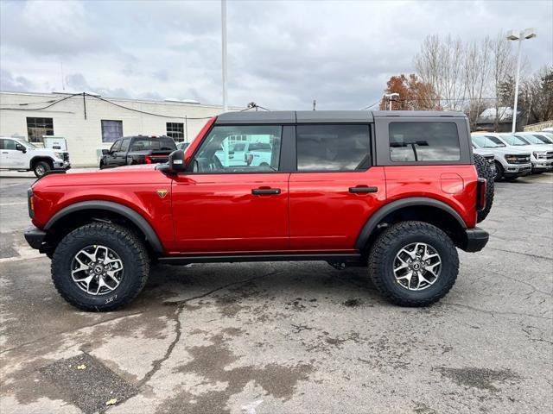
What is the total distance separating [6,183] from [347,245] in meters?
16.7

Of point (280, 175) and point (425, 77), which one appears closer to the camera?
point (280, 175)

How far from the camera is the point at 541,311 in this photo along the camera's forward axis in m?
3.93

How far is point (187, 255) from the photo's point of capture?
13.2 ft

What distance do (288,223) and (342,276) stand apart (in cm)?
146

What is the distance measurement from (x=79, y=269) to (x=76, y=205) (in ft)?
1.94

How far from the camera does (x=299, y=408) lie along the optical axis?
2.51 metres

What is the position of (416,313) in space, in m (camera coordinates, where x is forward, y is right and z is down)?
(3.92, 1.30, 0.99)

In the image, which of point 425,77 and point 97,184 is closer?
point 97,184

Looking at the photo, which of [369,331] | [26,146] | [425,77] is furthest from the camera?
[425,77]

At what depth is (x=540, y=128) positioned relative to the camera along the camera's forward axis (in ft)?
117

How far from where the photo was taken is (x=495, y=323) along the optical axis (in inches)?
146

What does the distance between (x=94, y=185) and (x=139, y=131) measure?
26.7 m

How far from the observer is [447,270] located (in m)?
3.95

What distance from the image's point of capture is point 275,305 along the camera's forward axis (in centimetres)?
411

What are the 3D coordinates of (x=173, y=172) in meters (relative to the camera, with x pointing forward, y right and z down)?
(3.92, -0.96, -0.32)

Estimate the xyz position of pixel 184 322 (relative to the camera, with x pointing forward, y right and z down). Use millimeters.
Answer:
(3742, -817, 1024)

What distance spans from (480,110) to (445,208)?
37.3 m

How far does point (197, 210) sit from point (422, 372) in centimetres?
228

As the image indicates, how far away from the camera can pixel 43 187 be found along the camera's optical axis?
3.87 m

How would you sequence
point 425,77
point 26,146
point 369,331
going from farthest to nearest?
point 425,77, point 26,146, point 369,331

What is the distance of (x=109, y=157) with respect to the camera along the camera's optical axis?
1605 centimetres

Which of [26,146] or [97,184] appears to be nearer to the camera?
[97,184]
